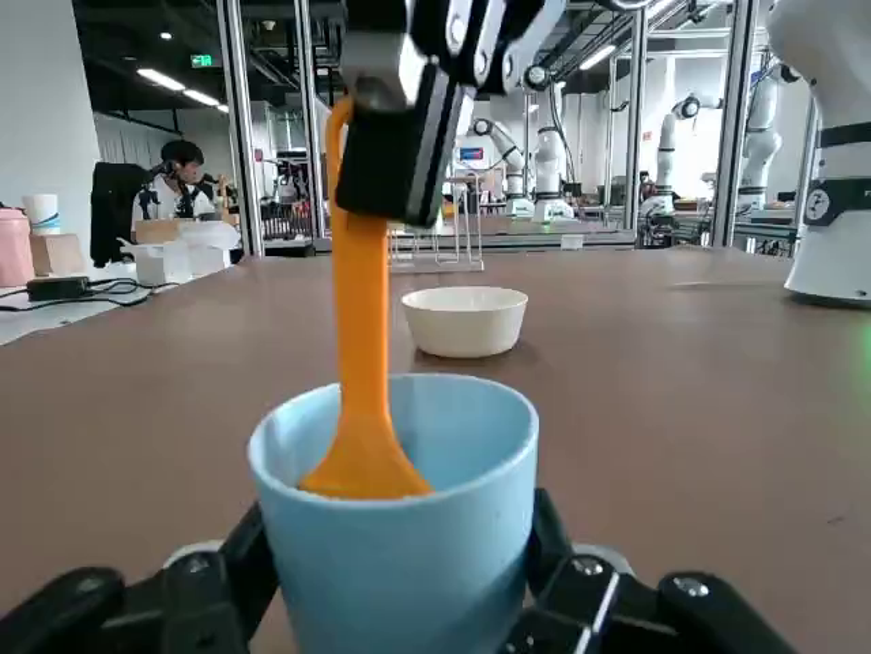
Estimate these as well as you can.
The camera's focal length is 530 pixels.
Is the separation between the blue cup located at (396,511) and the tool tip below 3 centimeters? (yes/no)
no

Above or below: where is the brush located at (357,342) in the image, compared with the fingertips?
above

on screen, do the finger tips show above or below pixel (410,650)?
above

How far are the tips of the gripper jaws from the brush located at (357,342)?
60 millimeters

